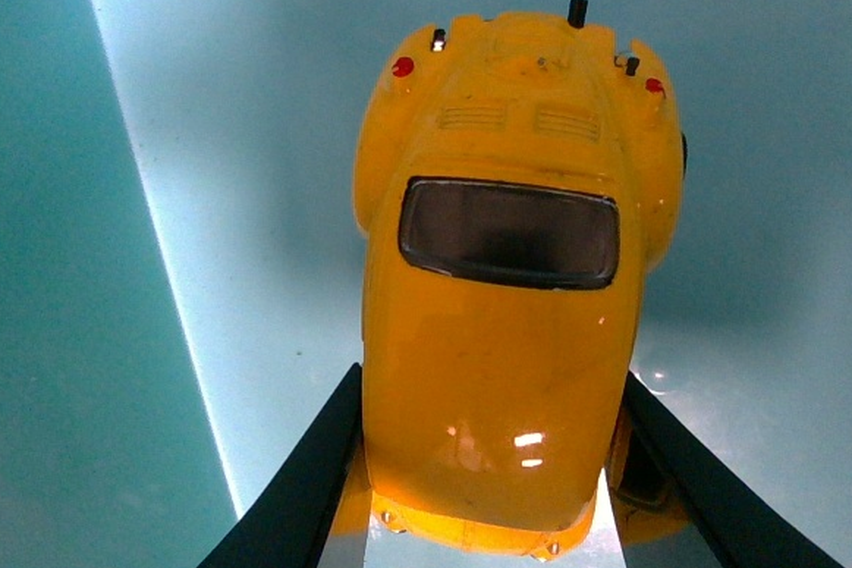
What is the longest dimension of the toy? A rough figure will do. 8 centimeters
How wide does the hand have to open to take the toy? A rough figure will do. 4 centimeters
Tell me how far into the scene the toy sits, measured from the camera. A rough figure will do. 7 centimeters
